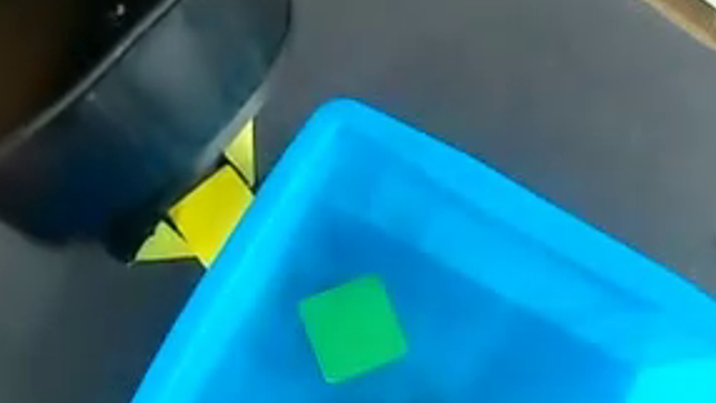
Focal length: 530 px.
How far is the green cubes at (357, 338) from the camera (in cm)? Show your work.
True span ≈ 3.1 cm
Opposite edges: (336, 285), (370, 371)
Span in the image = √((370 - 336)² + (371 - 285)²) = 92 px
Distance = focal length × true span / span in the image = 530 × 3.1 / 92 = 17.9 cm
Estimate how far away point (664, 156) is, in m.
0.25
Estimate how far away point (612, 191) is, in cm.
24.2
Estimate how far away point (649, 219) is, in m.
0.24
